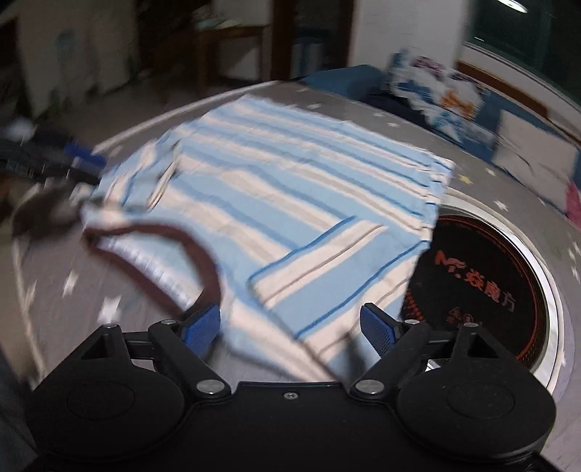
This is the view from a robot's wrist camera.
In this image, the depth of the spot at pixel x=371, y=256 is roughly 24 centimeters.
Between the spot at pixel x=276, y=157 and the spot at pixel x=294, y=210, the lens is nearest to the spot at pixel x=294, y=210.
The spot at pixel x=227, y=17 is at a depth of 199 centimeters.
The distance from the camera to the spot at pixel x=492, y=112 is 119 centimeters.
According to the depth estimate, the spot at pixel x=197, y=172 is 32 centimeters from the camera.
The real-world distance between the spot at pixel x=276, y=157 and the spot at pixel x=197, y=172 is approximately 11 centimeters.
